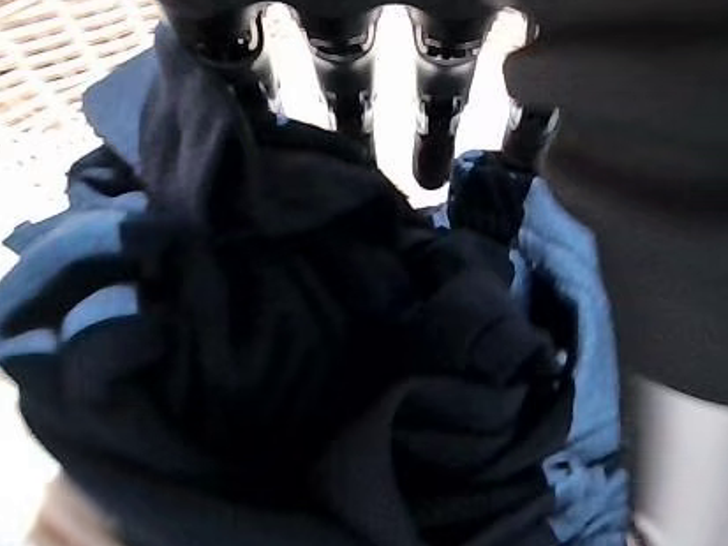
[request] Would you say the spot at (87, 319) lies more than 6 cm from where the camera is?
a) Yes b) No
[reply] a
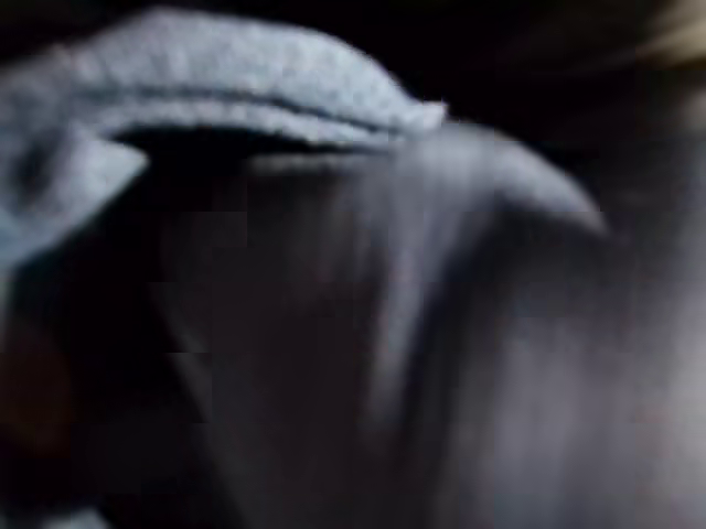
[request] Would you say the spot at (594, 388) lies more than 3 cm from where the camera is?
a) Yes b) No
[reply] a
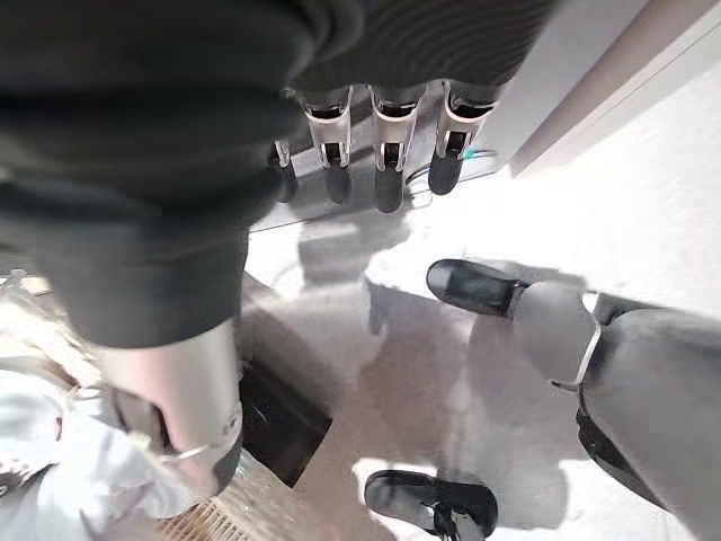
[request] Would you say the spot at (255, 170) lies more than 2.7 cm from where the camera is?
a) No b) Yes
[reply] b
